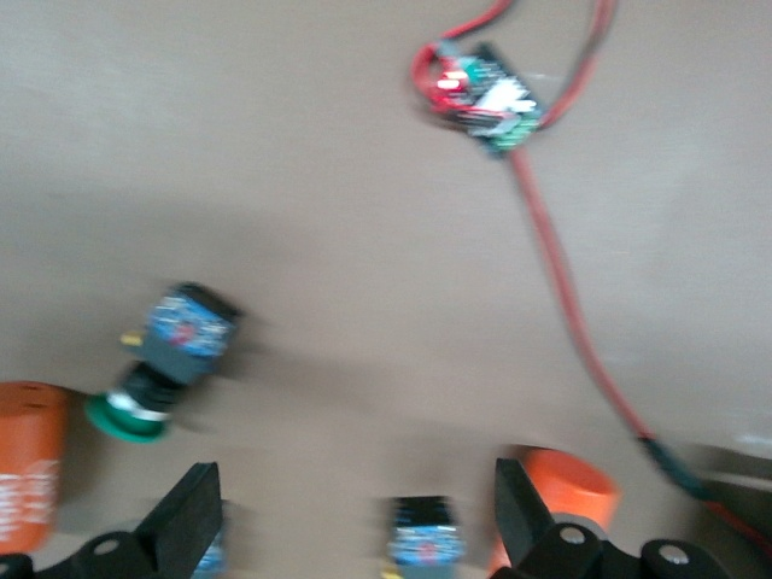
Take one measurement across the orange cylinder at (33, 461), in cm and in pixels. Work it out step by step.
Actual size: about 8.5 cm
Opposite edges: (33, 382), (33, 549)
Size in the image = 549 - 382 = 167 px
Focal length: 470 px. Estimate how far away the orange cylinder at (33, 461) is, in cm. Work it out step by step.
Depth = focal length * actual size / size in the image = 470 * 8.5 / 167 = 23.9 cm
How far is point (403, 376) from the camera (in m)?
0.267
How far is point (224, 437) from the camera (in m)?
0.266
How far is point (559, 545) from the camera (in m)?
0.101
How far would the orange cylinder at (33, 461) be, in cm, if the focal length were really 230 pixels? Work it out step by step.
Depth = focal length * actual size / size in the image = 230 * 8.5 / 167 = 11.7 cm
